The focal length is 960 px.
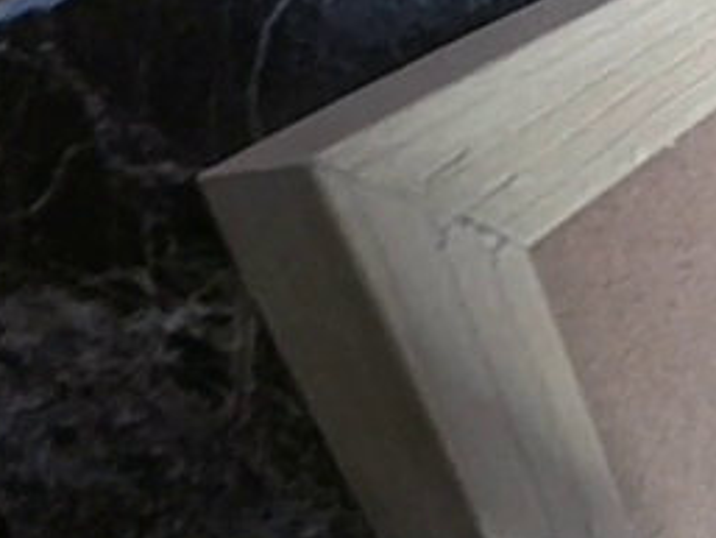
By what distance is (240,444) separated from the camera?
104 millimetres

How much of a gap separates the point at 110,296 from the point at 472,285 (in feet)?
0.120

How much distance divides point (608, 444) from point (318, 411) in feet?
0.125

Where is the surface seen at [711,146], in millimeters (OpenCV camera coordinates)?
(50, -17, 127)

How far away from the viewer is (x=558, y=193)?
95 mm

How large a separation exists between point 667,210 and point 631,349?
0.064 feet

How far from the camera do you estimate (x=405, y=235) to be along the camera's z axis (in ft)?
0.279

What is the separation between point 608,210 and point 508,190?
0.030m

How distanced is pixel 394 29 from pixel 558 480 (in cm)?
5.7

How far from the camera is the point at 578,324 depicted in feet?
0.373

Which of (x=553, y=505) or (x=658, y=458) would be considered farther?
(x=658, y=458)

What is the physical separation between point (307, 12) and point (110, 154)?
1.14 inches

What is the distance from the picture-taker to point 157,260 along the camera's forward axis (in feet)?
0.322

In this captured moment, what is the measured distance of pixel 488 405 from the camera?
91mm

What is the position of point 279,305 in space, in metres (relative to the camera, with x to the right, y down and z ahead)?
(-0.008, 0.004, 0.099)

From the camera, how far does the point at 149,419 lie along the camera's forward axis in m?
0.098

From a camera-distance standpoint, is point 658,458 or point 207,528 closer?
point 207,528

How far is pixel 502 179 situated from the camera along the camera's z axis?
0.091m

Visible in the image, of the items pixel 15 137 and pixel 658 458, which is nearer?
pixel 15 137

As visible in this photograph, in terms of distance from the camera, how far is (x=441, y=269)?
8.7cm

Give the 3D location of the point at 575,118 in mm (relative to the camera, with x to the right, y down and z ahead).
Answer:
(22, -16, 96)
